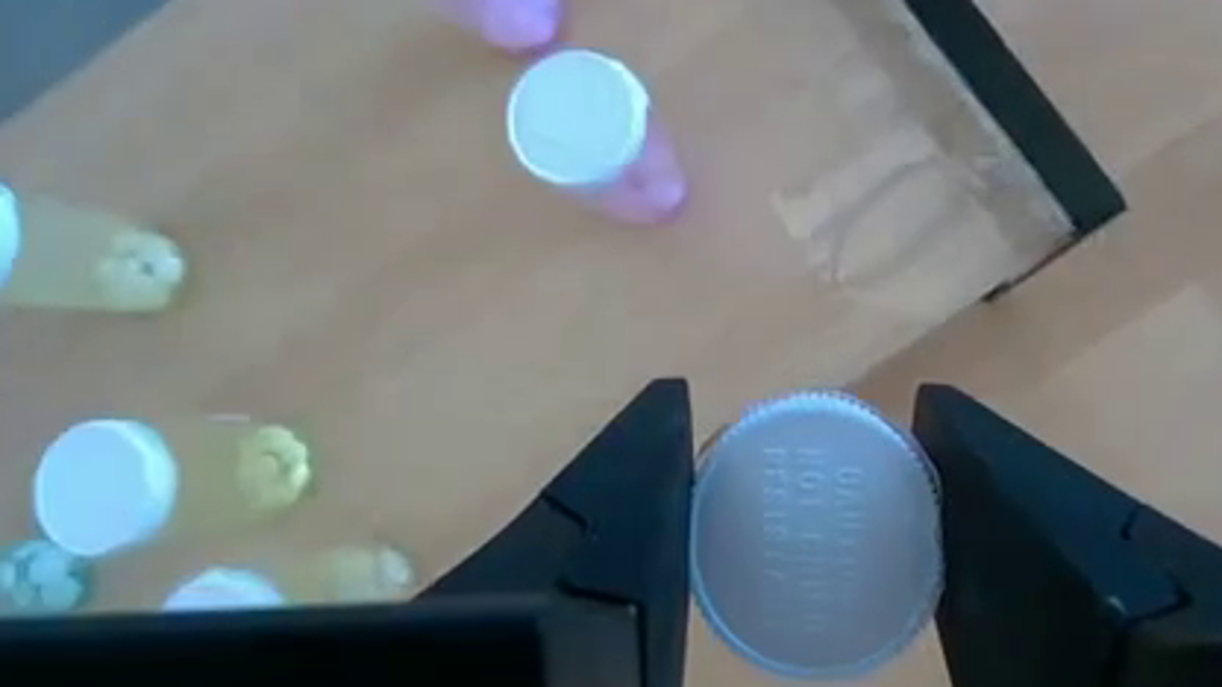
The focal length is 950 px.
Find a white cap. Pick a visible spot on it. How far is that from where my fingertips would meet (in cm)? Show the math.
Where the fingertips would meet: at (813, 445), depth ≈ 11.0 cm
White cap: at (107, 485), depth ≈ 18.8 cm
Ahead = object depth - fingertip depth = 18.8 - 11.0 = 7.8 cm
Right of the fingertips ≈ -13.3 cm
Down from the fingertips ≈ 2.2 cm
Distance = √(ahead² + right² + down²) = √(7.8² + (-13.3)² + 2.2²) = 15.6 cm
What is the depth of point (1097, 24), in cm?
37.7
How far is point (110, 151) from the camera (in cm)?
26.5
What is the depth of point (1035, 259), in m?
0.23
